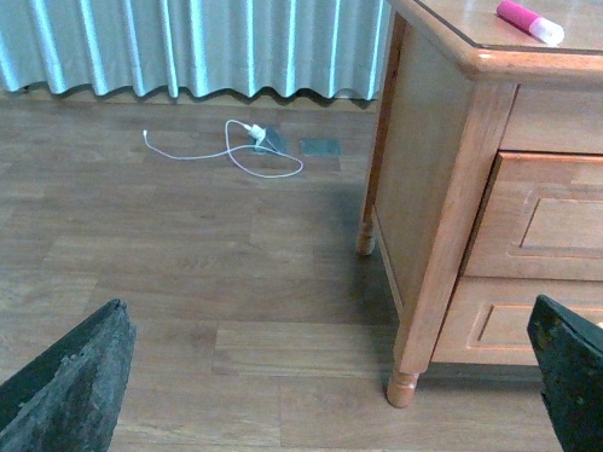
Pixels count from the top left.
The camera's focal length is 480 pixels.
Input: What's nearer the camera in this picture, the surface at <477, 207> or the surface at <192, 267>?
Output: the surface at <477, 207>
Input: What's the depth of the surface at <219, 303> in this frame?
Output: 0.891 m
Input: Range to the surface at <490, 250>?
Output: 0.536 m
Input: From the camera's viewpoint, is the surface at <253, 152> closer in than the surface at <467, 249>? Reply YES or NO.
Output: NO
Input: does the surface at <173, 134> sit further than 3 m away from the lens
Reply YES or NO.
Output: NO
